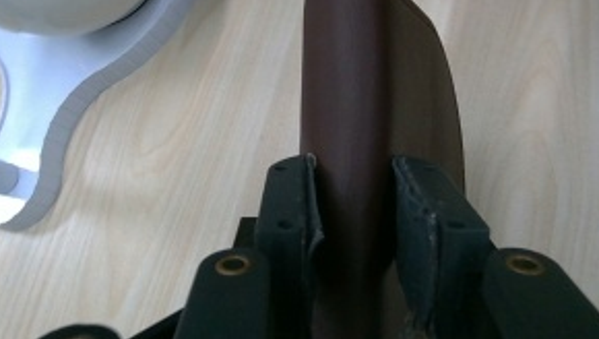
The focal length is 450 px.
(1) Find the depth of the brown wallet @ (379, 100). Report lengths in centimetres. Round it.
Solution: around 9cm
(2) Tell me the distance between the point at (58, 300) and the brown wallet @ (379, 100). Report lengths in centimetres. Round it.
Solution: around 24cm
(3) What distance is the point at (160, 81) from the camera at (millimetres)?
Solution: around 268mm
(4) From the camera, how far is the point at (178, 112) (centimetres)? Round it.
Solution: around 26cm
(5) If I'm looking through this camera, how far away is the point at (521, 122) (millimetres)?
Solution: around 192mm
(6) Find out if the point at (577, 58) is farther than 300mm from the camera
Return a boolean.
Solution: false
